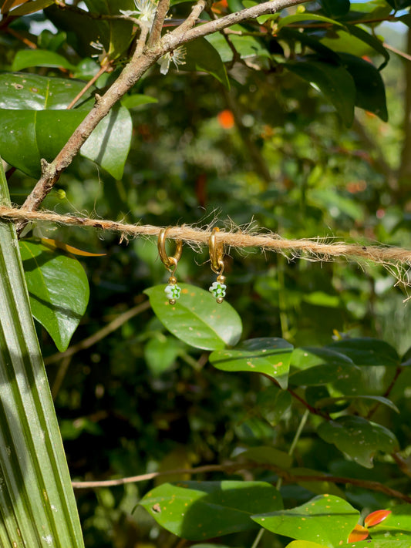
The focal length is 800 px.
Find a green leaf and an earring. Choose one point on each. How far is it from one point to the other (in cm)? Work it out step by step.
Green leaf: at (210, 507), depth ~ 33.6 cm
Earring: at (170, 265), depth ~ 29.0 cm
Offset in the image plane ~ 10.2 cm
Depth offset = 33.6 - 29.0 = 4.6 cm
Straight-line distance = sqrt(offset in the image plane**2 + depth offset**2) = sqrt(10.2**2 + 4.6**2) = 11.2 cm
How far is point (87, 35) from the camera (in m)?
0.38
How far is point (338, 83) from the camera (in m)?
0.36
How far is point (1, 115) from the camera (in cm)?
30.4
